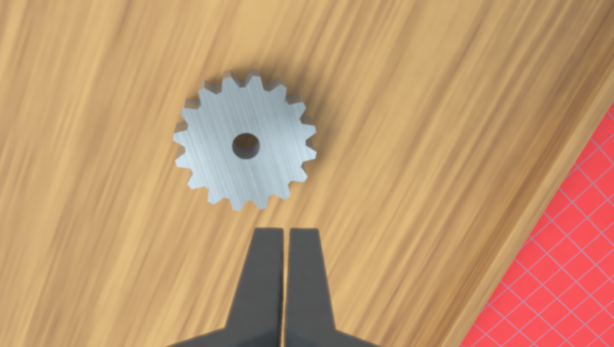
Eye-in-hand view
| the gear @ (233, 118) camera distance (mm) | 147 |
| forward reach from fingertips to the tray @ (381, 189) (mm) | 63 |
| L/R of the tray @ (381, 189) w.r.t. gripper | right |
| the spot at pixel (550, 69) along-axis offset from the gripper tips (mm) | 72 |
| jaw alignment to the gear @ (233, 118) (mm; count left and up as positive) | (+15, +7) |
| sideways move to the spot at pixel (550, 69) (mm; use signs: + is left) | -70 |
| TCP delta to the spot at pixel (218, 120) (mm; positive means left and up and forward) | (+19, +7, +51) |
